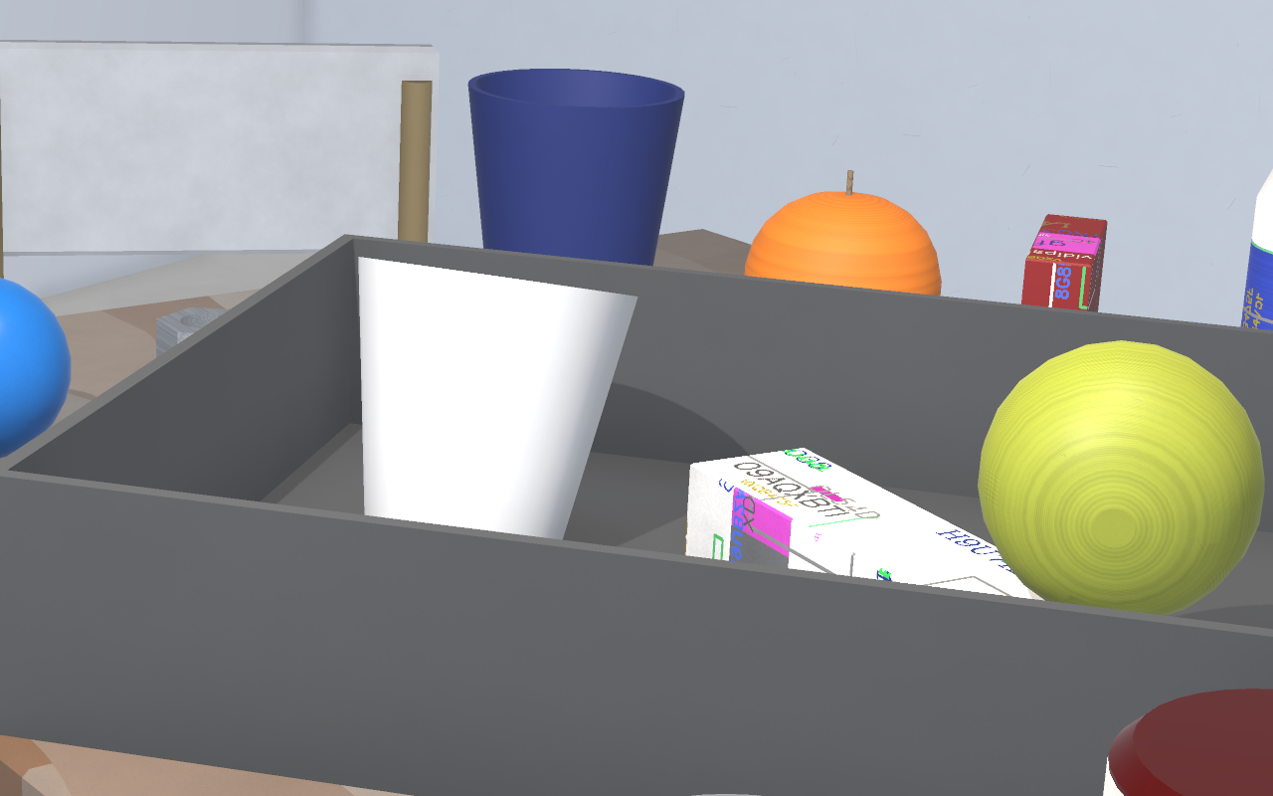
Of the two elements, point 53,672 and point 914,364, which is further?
point 914,364

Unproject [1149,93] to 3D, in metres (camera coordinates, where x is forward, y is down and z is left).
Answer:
(4.316, -0.504, -0.847)

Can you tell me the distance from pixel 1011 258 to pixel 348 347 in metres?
3.618

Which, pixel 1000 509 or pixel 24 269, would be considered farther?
pixel 24 269

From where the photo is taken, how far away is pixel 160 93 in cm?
230.6

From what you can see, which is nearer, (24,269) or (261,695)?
(261,695)

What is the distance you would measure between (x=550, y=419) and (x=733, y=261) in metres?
0.474

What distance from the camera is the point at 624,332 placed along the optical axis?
84.3 centimetres

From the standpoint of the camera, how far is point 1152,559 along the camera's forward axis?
2.262 ft

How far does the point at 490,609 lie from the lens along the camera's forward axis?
673 millimetres

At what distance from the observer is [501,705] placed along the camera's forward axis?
26.76 inches

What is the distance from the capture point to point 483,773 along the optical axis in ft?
2.251

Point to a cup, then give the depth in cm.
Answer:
[574, 161], 106.8 cm

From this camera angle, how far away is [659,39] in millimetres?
4775

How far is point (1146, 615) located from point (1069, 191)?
151.92 inches

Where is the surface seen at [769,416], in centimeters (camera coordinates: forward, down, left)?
(95.3, 0.7, -4.8)

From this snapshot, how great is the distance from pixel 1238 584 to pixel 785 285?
0.192m

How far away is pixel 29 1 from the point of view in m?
4.517
